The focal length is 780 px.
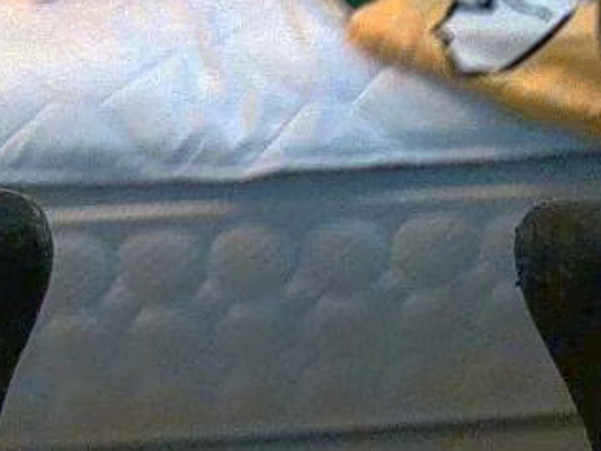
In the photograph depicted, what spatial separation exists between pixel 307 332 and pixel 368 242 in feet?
0.269

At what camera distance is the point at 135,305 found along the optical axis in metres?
0.552

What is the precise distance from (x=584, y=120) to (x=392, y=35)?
0.457ft

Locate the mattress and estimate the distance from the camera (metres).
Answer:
[238,303], 0.562 metres

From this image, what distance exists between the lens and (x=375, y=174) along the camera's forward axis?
0.535m

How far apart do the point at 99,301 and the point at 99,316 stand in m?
0.013

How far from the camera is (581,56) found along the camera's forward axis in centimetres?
52.3

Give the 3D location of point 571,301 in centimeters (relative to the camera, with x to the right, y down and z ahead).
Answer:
(3.1, 0.9, 9.5)

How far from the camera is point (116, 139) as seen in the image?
51.5cm

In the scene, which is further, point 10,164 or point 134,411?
point 134,411

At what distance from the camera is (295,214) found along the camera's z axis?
1.761 feet

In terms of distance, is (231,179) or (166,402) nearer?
(231,179)

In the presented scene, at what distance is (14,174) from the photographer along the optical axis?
50.5 centimetres

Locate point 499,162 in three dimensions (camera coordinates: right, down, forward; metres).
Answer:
(0.136, -0.044, 0.549)

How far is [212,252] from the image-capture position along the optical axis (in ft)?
1.774

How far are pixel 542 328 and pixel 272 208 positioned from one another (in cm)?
43.4

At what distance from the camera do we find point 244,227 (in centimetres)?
53.6
